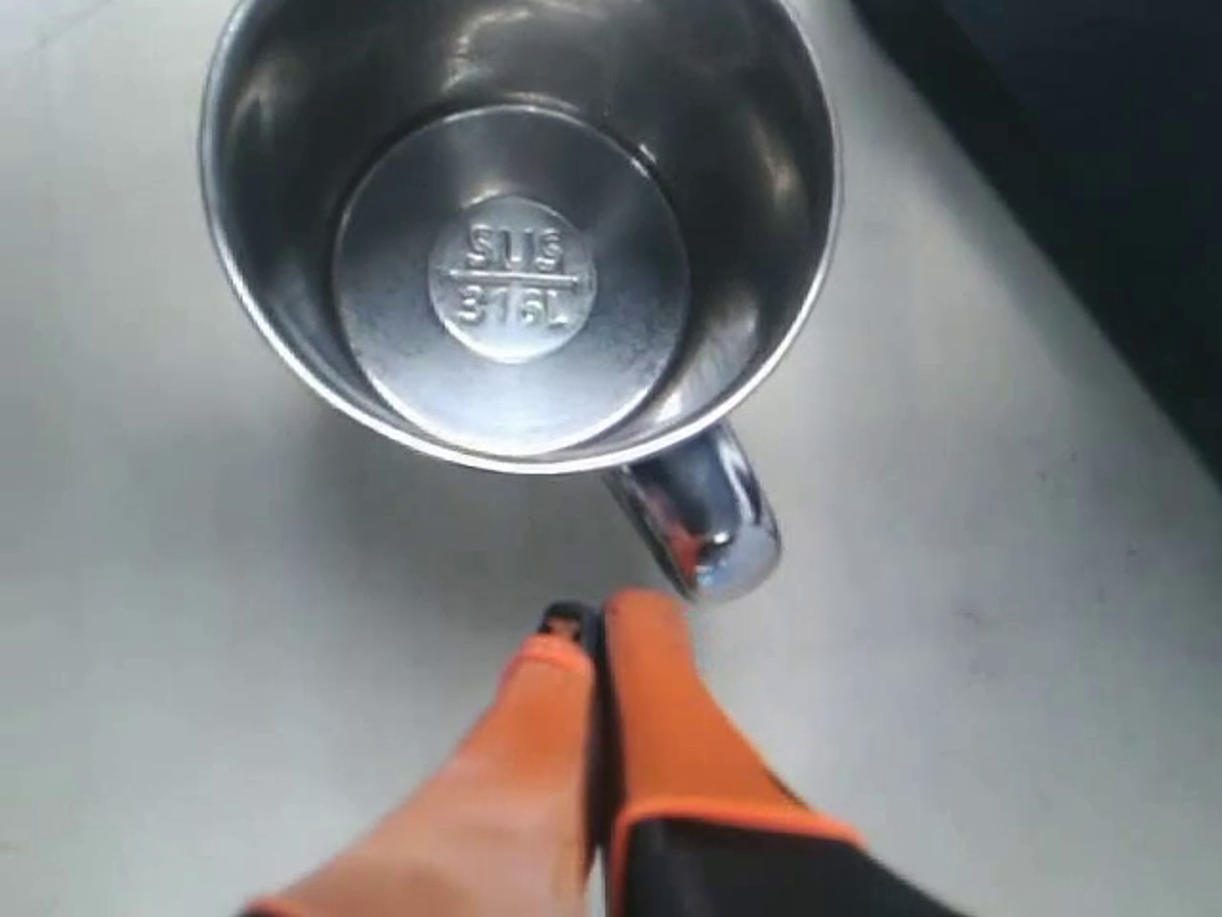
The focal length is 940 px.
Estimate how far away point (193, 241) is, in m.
0.19
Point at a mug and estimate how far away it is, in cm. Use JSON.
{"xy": [527, 230], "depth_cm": 20.1}
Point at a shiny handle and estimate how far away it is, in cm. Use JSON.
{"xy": [697, 505], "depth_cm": 13.1}
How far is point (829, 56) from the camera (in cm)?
21.3
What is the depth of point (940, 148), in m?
0.21
